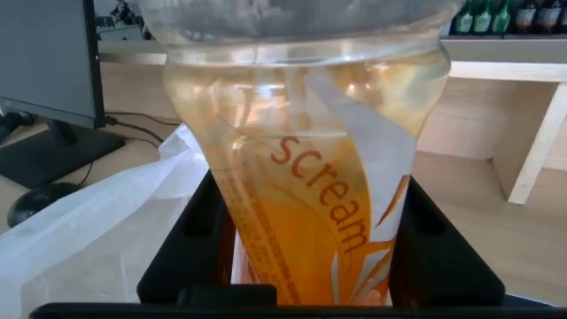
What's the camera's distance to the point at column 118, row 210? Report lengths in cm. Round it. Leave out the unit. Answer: 30
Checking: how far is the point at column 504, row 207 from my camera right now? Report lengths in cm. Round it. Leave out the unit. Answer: 35
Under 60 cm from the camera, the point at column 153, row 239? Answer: Yes
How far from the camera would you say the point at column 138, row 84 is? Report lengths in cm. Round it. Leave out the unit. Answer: 68
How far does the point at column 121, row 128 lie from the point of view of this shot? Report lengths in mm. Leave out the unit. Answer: 657
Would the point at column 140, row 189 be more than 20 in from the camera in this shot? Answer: No
